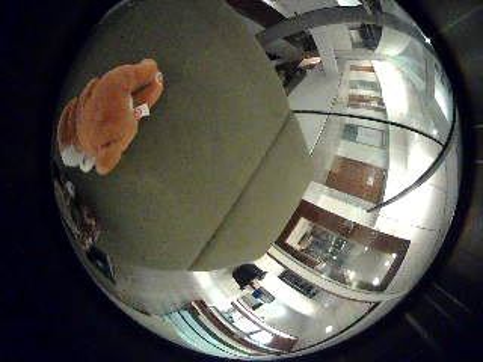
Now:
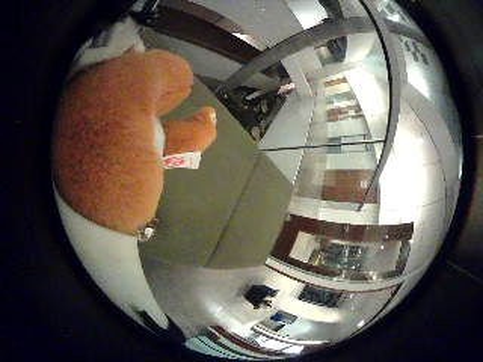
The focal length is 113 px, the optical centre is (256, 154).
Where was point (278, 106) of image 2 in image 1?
[298, 78]
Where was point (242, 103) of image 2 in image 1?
hidden
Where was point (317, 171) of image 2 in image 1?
[328, 153]
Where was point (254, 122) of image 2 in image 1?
hidden
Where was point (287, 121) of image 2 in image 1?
[304, 93]
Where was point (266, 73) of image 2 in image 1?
[290, 41]
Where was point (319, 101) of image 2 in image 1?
[343, 83]
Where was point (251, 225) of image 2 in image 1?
[253, 218]
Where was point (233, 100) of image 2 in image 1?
hidden
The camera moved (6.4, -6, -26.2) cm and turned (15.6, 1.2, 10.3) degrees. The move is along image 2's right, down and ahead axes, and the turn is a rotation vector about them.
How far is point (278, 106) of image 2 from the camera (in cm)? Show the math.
Same point in image 1: (298, 78)
Lens distortion: too large to triangulate
Depth by eye ≈ 540.6 cm
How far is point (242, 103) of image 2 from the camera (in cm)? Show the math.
Same point in image 1: hidden, so can't triangulate
Depth by eye ≈ 572.6 cm
